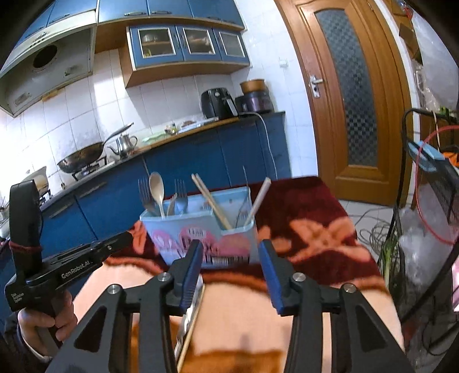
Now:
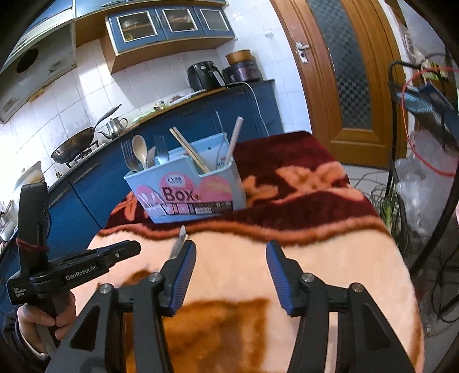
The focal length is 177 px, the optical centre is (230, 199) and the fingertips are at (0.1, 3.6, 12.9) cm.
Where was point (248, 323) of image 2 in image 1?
[264, 370]
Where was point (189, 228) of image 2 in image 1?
[205, 277]
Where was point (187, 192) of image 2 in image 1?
[207, 244]
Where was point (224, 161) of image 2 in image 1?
[245, 216]
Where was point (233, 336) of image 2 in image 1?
out of view
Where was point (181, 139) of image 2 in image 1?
[202, 187]
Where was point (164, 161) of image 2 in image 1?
[183, 208]
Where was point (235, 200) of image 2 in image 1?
[252, 255]
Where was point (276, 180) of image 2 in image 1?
[289, 233]
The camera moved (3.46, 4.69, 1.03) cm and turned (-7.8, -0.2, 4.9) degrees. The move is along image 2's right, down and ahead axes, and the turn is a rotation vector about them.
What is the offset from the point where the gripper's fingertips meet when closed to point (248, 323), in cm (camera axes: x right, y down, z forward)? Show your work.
Match in image 1: (264, 370)
Lens distortion: too large to triangulate
Depth: about 13.0 cm
Right of the camera: about 1.7 cm
Down from the camera: about 11.2 cm
Offset = (right, down, depth) - fingertips = (1.7, 11.2, 13.0) - (0.1, 3.6, 12.9) = (1.6, 7.6, 0.1) cm
Between the fingers? no
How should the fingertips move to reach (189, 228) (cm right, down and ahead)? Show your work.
Match in image 1: (205, 277)
Lens distortion: small
Without the rotation = (205, 277) rotated by (7.8, 0.2, -4.9) degrees = (212, 251)
Disparity in x = 212 - 189 = 23 px
Pixels from centre = 212 - 230 = -18 px
Depth = (focal length * move right - pixels from centre * move ahead) / disparity = (177 * 3.46 - (-18) * 1.03) / 23 = (612.42 - (-18.54)) / 23 = 630.96 / 23 = 27.4 cm
Right of the camera: about -6.5 cm
Down from the camera: about 4.8 cm
Offset = (right, down, depth) - fingertips = (-6.5, 4.8, 27.4) - (0.1, 3.6, 12.9) = (-6.6, 1.2, 14.5) cm
Between the fingers? no
